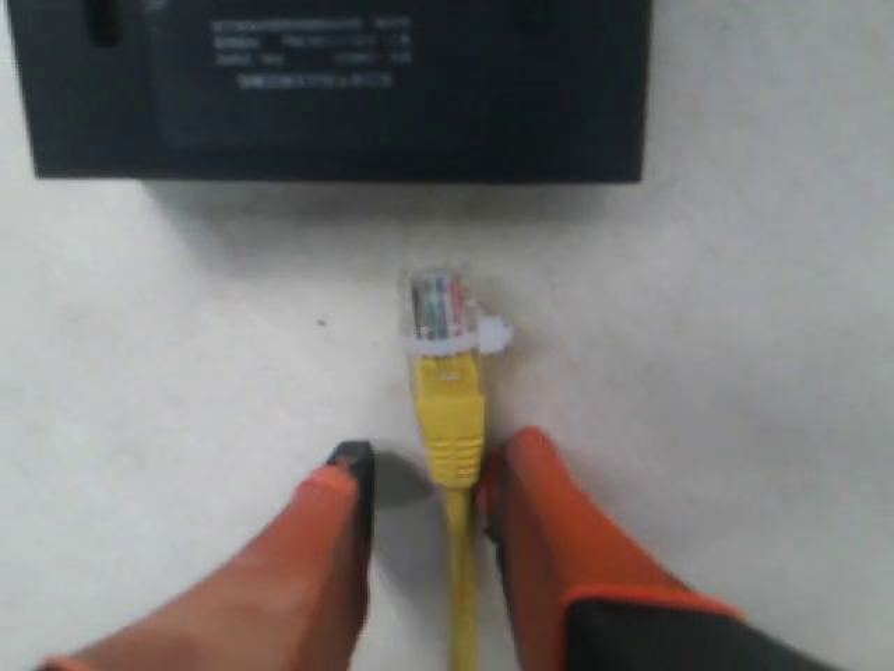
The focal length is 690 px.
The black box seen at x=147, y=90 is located 3.0 inches from the end effector's fingertips.
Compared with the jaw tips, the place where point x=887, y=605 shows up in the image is lower.
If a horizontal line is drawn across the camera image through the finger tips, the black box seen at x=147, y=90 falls above it.
